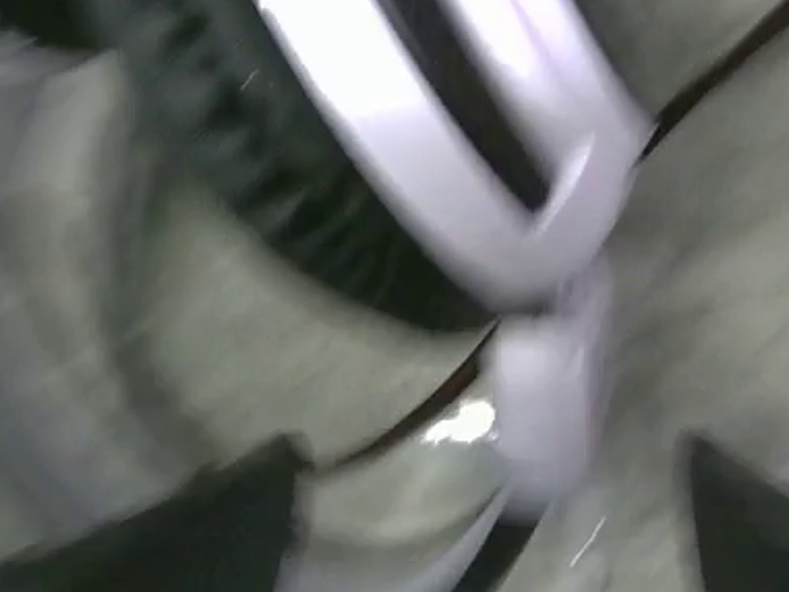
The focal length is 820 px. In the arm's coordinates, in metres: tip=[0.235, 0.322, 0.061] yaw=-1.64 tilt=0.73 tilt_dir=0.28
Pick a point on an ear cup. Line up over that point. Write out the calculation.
Ear cup: pixel (268, 181)
Going straight down, the gripper lands at: (557, 395)
Error right in the image: about -0.018 m
Error up in the image: about 0.049 m
Image right, in the arm's axes = (cos(yaw), sin(yaw)) = (cos(-1.64), sin(-1.64)) = (-0.069, -0.998)
Image up, in the arm's axes = (-sin(yaw), cos(yaw)) = (0.998, -0.069)
Move = error right * image right + error up * image up = -0.018 * (-0.069, -0.998) + 0.049 * (0.998, -0.069) = (0.050, 0.015) m
New position = tip + move = (0.235, 0.322) + (0.050, 0.015) = (0.285, 0.337) m
Distance to move = sqrt(0.050^2 + 0.015^2) = 0.052 m
Already lined up (within 0.02 m)? 0.052 >= 0.02, so no
